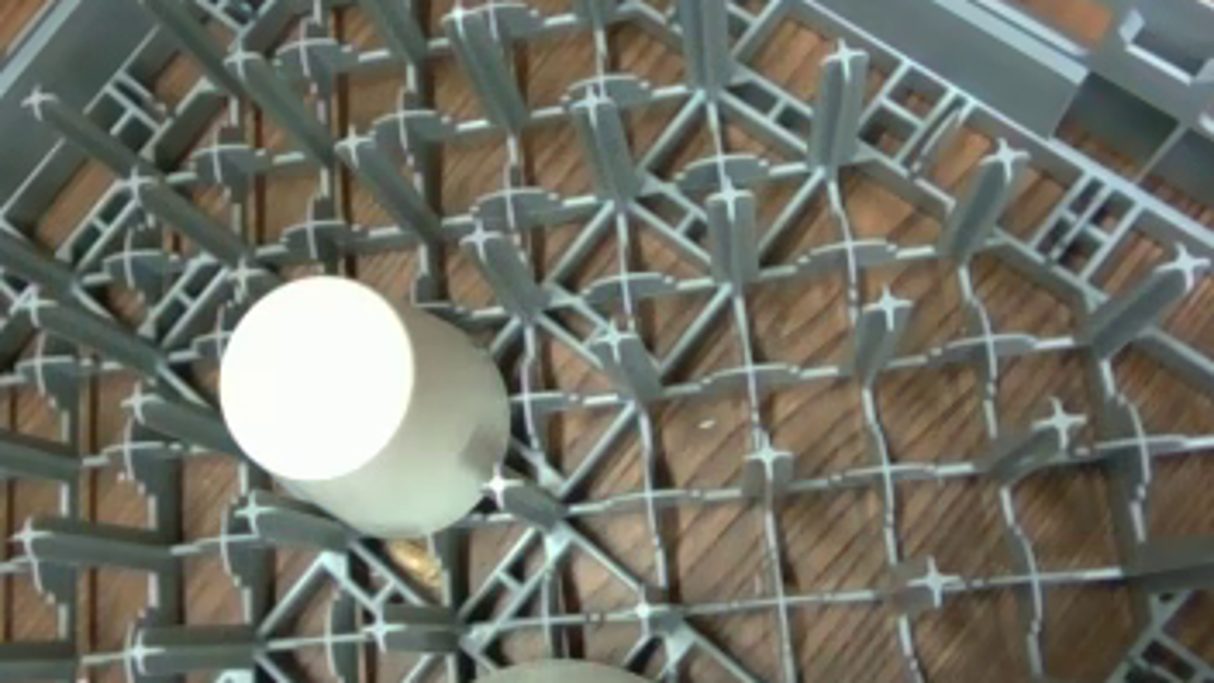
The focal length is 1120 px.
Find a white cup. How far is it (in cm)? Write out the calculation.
Pixel: (363, 388)
Edge pixels: (309, 497), (416, 309)
Size in the image = √((416 - 309)² + (497 - 309)²) = 216 px
Actual size ≈ 6.0 cm
Depth = focal length × actual size / size in the image = 1120 × 6.0 / 216 = 31.1 cm
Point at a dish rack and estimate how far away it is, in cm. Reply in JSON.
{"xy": [1036, 332], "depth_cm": 36.9}
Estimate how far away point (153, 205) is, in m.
0.366
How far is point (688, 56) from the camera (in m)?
0.390
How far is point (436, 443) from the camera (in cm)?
32.4
